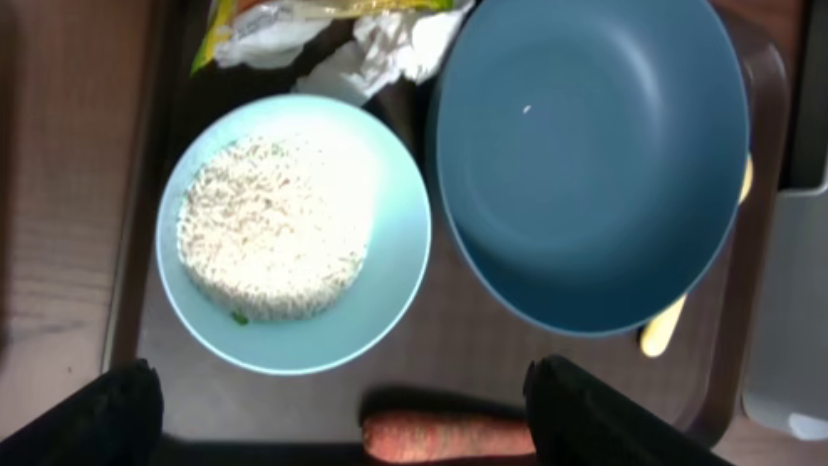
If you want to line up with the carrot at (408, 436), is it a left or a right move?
Hmm, right.
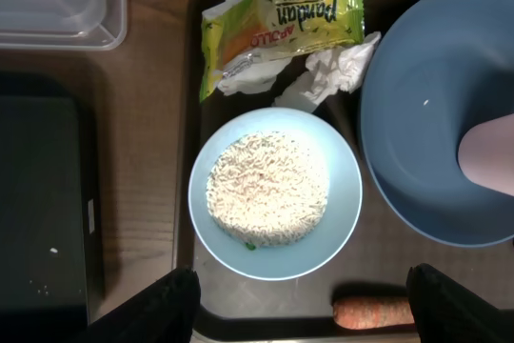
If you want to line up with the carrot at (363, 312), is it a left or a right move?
Hmm, right.
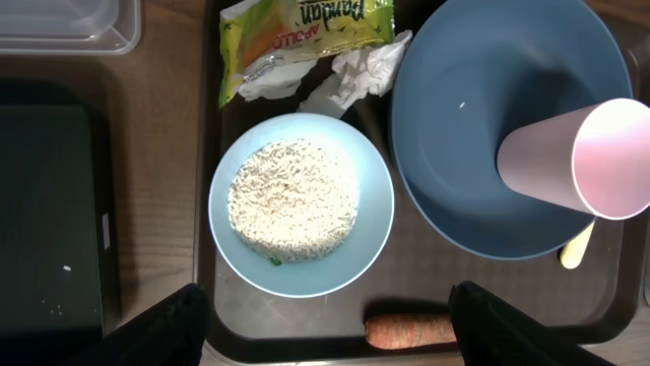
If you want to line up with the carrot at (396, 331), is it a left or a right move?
Hmm, right.
